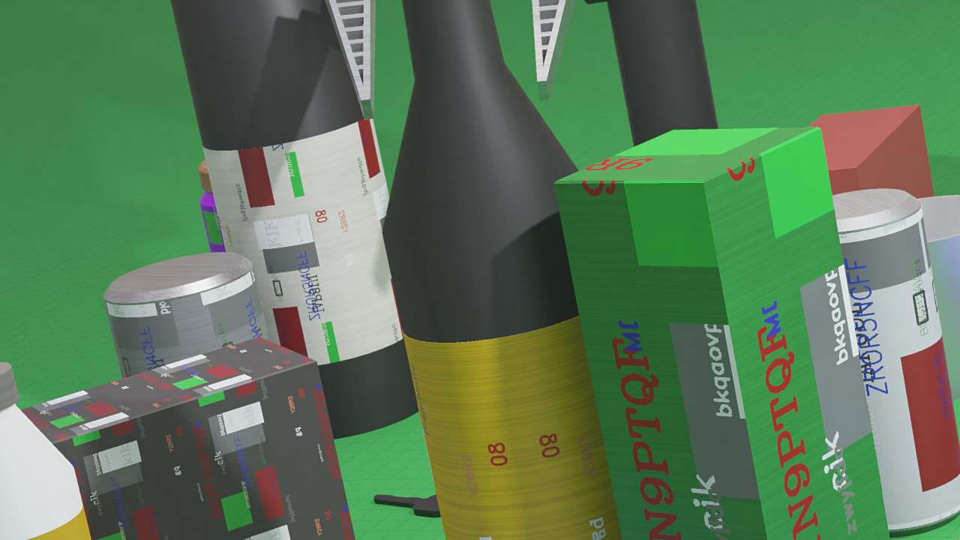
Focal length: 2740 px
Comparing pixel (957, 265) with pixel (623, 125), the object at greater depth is pixel (623, 125).
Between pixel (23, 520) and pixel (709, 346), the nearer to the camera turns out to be pixel (709, 346).
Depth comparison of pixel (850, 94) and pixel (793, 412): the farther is pixel (850, 94).
